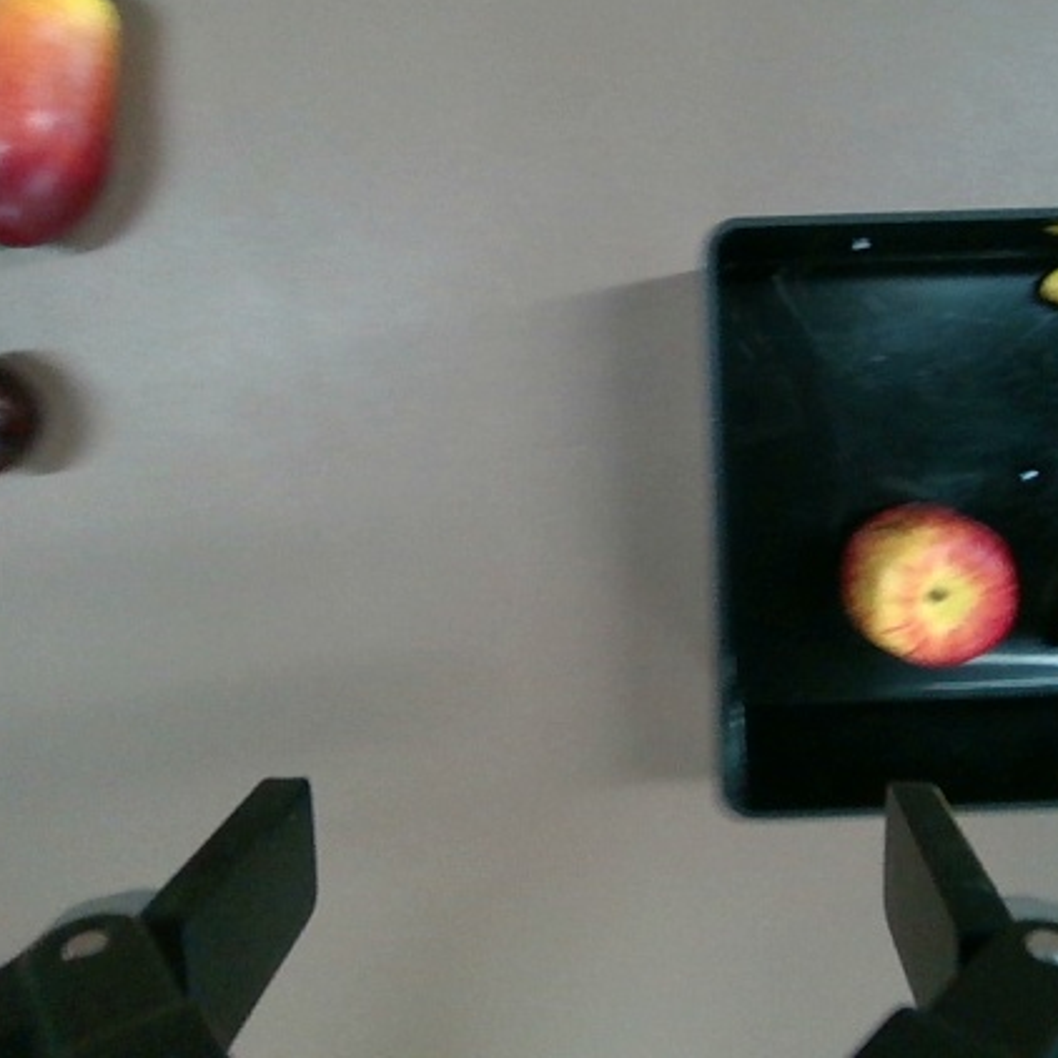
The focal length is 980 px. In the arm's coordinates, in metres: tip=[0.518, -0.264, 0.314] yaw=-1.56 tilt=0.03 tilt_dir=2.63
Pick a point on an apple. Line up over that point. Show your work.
Apple: at (928, 575)
Spot straight below the gripper: (648, 521)
Gap right in the picture ≈ 0.123 m
Gap up in the picture ≈ -0.015 m
Picture right, in the arm's axes = (cos(yaw), sin(yaw)) = (cos(-1.56), sin(-1.56)) = (0.011, -1.000)
Picture up, in the arm's axes = (-sin(yaw), cos(yaw)) = (1.000, 0.011)
Move = gap right × picture right + gap up × picture up = 0.123 × (0.011, -1.000) + (-0.015) × (1.000, 0.011) = (-0.014, -0.123) m
Target = tip + move = (0.518, -0.264) + (-0.014, -0.123) = (0.504, -0.387) m
Distance to move = √((-0.014)² + (-0.123)²) = 0.124 m
Lined up before the move (within 0.02 m)? 0.124 ≥ 0.02, so no
